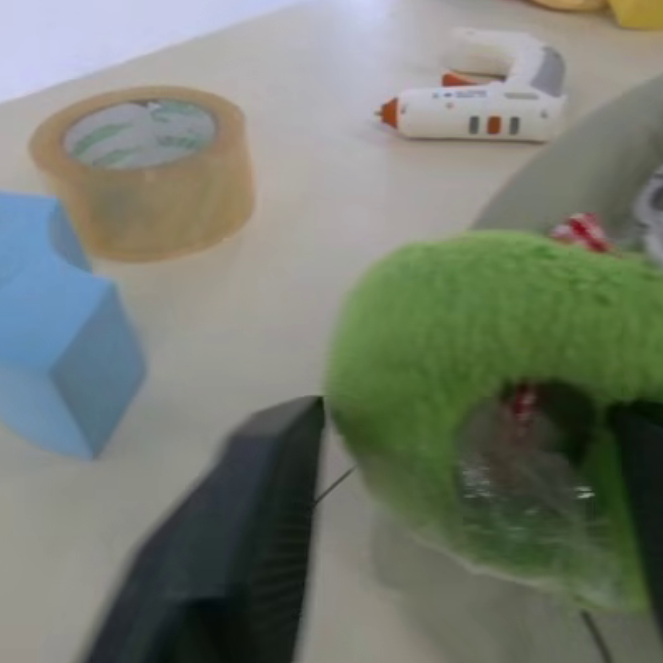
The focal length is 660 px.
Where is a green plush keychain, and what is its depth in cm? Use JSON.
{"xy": [470, 316], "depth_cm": 9.3}
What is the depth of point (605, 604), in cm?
10.8
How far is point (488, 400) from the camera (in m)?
0.102
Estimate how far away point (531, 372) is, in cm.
9.5
